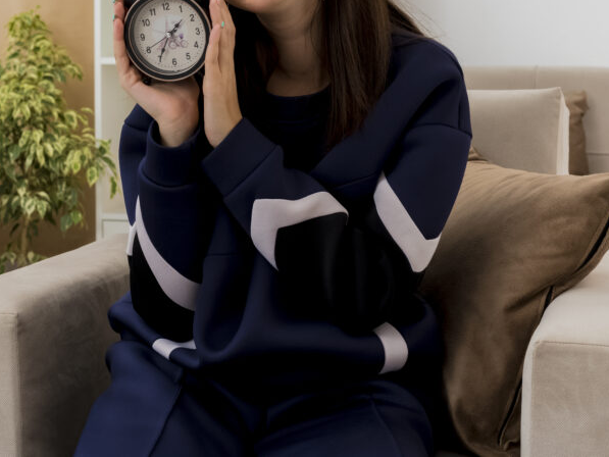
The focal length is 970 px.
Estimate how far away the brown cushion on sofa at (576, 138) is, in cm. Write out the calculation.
Endpoints: (575, 91), (580, 175)
True size ≈ 25.1 cm
Size in the image = √((580 - 575)² + (175 - 91)²) = 84 px
Distance from the camera = focal length × true size / size in the image = 970 × 25.1 / 84 = 289.8 cm
